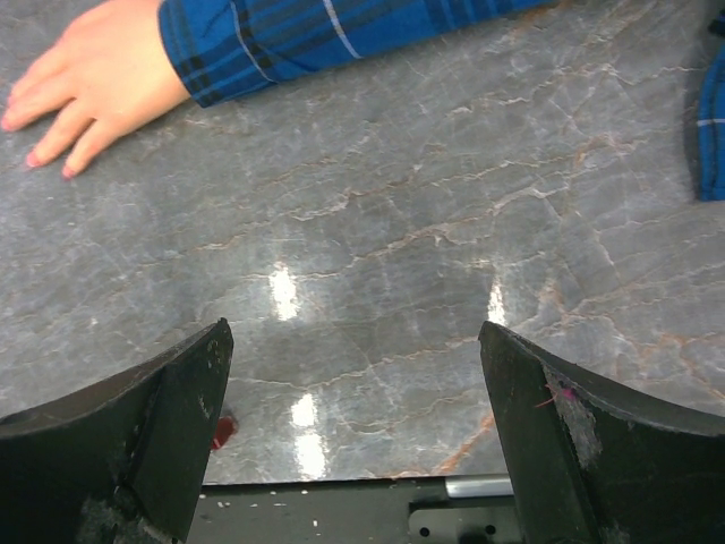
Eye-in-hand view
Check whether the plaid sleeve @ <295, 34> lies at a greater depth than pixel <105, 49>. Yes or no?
No
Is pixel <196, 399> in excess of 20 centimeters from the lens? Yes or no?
No
